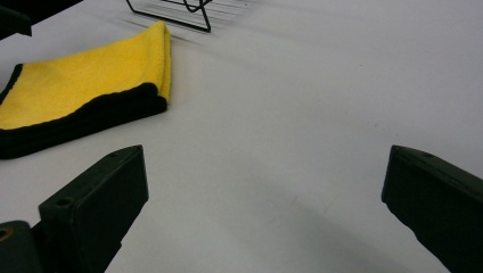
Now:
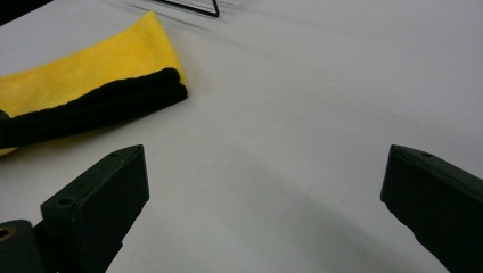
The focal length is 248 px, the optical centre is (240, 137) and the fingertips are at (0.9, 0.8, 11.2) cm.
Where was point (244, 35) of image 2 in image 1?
[234, 50]
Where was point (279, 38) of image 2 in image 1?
[267, 51]
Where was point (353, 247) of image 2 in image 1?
[342, 251]
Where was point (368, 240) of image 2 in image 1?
[356, 244]
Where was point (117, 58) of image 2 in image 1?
[119, 61]
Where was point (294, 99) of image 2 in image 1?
[280, 110]
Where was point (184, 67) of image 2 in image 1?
[174, 79]
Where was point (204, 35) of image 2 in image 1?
[195, 49]
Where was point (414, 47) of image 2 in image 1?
[395, 59]
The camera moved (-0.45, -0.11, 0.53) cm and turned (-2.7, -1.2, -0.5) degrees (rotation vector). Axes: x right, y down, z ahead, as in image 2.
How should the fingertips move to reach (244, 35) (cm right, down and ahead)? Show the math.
In image 1: (234, 50)
Lens distortion: small
Without the rotation = (234, 50) rotated by (2.7, 1.2, 0.5) degrees = (240, 37)
Disparity in x = 240 − 244 = -4 px, too small to triangulate
Depth by eye ≈ 27.0 cm
Right of the camera = (x − centre x) × depth / focal length = (244 − 240) × 27.0 / 248 = 0.4 cm
Down from the camera = (y − centre y) × depth / focal length = (35 − 137) × 27.0 / 248 = -11.1 cm
From the fingertips = (right, down, depth) − fingertips = (0.4, -11.1, 27.0) − (0.9, 0.8, 11.2) = (-0.5, -11.9, 15.8) cm
If I closed now, would that point be between the fingertips? no
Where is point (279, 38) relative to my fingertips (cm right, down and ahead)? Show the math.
In image 1: (267, 51)
Lens distortion: small
Without the rotation = (267, 51) rotated by (2.7, 1.2, 0.5) degrees = (274, 38)
Disparity in x = 274 − 279 = -5 px, too small to triangulate
Depth by eye ≈ 25.3 cm
Right of the camera = (x − centre x) × depth / focal length = (279 − 240) × 25.3 / 248 = 4.0 cm
Down from the camera = (y − centre y) × depth / focal length = (38 − 137) × 25.3 / 248 = -10.1 cm
From the fingertips = (right, down, depth) − fingertips = (4.0, -10.1, 25.3) − (0.9, 0.8, 11.2) = (3.1, -10.9, 14.1) cm
If I closed now, would that point be between the fingertips? no
